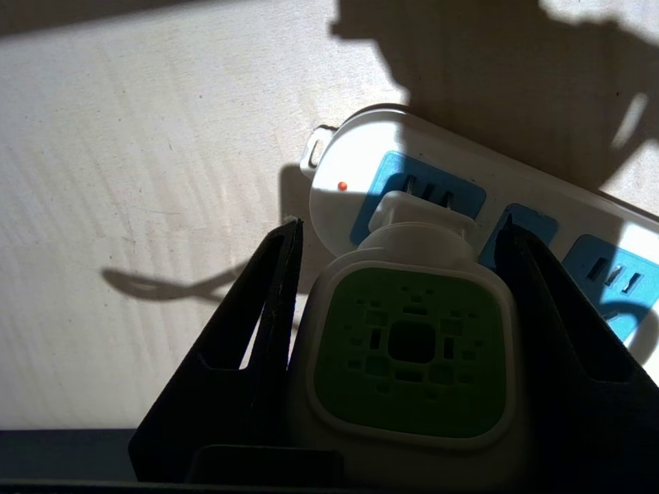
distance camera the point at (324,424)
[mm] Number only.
74
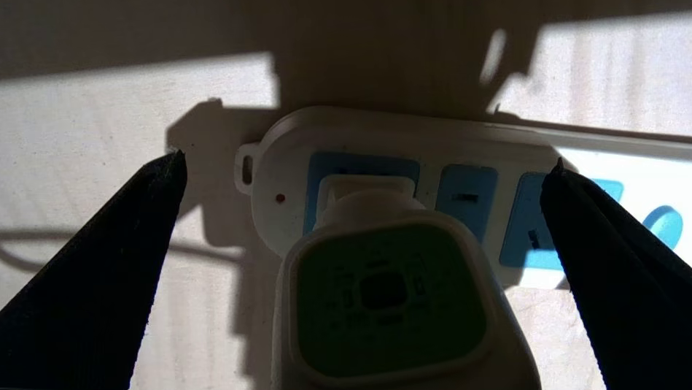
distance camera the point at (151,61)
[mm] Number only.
179
